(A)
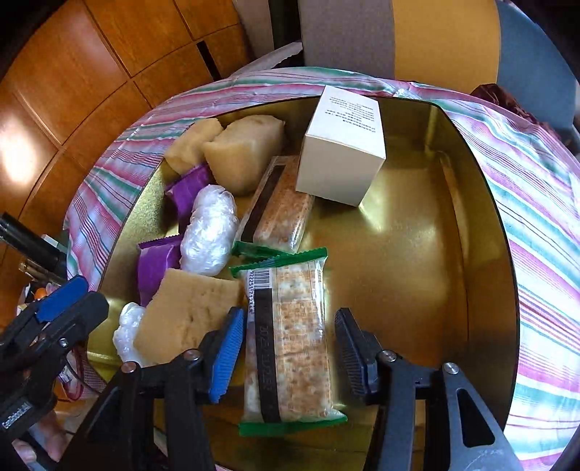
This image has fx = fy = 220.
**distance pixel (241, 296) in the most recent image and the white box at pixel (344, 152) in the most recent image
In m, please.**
0.105

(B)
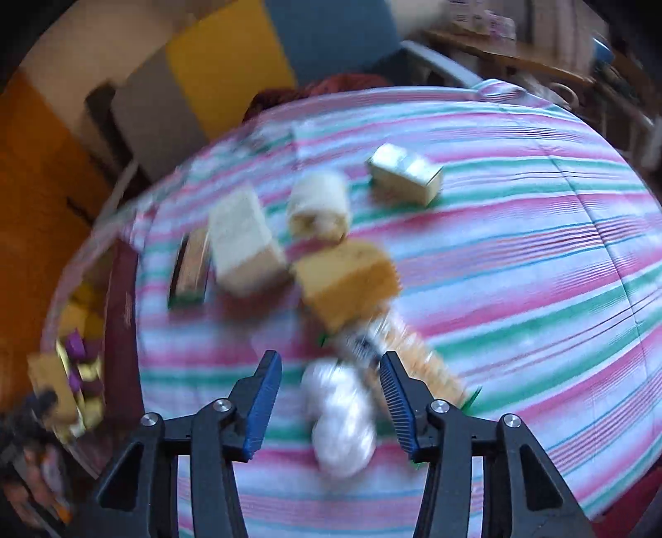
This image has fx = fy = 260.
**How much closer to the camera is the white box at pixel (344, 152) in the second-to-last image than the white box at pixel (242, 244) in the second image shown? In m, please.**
0.068

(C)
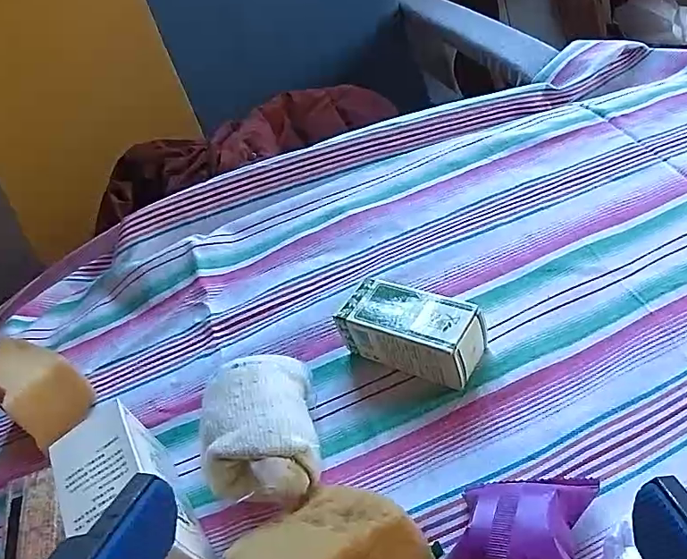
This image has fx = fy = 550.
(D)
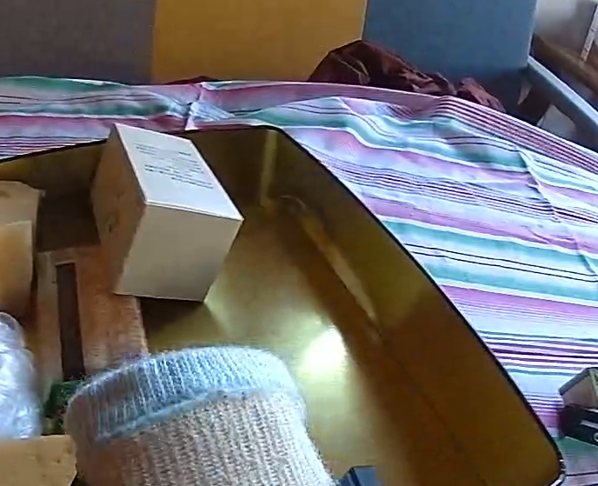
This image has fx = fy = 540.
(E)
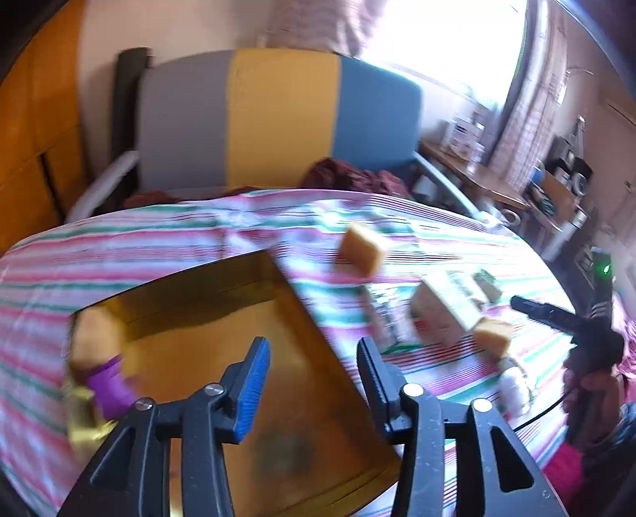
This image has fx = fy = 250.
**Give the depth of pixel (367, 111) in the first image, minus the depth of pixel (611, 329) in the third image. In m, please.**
-0.115

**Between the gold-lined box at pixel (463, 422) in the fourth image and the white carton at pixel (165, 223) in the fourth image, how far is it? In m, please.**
0.163

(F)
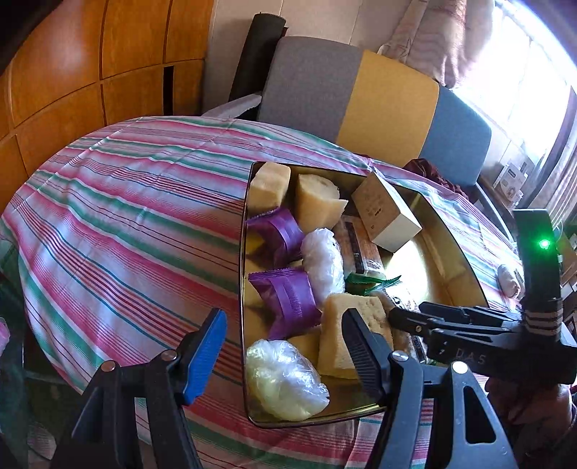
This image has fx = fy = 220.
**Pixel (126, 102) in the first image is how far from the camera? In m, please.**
0.556

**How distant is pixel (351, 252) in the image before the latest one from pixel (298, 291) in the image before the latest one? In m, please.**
0.141

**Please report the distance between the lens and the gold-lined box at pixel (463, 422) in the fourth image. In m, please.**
0.229

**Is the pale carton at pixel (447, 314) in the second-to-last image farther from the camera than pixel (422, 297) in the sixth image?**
yes

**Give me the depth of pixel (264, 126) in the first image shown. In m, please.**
0.184

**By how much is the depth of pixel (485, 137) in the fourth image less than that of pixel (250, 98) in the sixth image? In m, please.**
0.228

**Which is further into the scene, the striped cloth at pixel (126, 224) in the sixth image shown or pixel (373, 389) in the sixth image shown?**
striped cloth at pixel (126, 224) in the sixth image shown

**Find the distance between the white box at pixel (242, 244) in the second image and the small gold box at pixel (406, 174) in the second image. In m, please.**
0.152

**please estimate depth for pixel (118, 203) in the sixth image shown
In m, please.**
0.256

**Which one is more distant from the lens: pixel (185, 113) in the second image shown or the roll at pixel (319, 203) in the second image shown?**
pixel (185, 113) in the second image shown

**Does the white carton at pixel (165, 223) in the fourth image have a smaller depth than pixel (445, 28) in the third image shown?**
yes

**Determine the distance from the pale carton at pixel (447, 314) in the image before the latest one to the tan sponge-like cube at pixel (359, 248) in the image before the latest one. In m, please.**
0.154

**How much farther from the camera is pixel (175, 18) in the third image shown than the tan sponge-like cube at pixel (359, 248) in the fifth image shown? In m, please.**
0.431

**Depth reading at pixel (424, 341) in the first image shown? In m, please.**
0.115

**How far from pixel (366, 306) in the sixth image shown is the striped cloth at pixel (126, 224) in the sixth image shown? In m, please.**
0.291

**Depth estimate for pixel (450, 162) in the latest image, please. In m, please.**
0.754

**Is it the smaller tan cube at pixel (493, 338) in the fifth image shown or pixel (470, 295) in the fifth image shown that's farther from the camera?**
pixel (470, 295) in the fifth image shown

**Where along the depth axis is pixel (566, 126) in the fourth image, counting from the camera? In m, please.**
1.340

